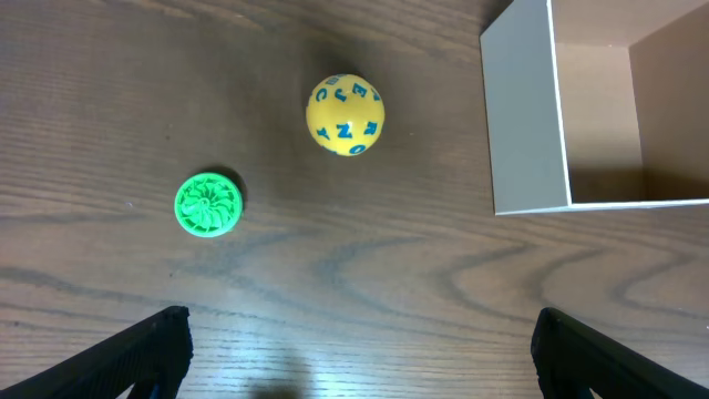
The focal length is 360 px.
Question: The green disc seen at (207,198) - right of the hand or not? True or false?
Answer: false

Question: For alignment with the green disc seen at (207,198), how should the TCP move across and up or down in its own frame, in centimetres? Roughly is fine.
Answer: left 12 centimeters, down 5 centimeters

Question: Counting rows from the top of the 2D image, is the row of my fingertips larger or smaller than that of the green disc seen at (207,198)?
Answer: larger

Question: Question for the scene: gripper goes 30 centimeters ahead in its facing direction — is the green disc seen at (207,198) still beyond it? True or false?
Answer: false

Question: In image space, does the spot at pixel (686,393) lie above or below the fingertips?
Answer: below

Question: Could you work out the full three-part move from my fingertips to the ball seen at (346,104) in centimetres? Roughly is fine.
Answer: left 1 centimeter, up 2 centimeters, forward 21 centimeters

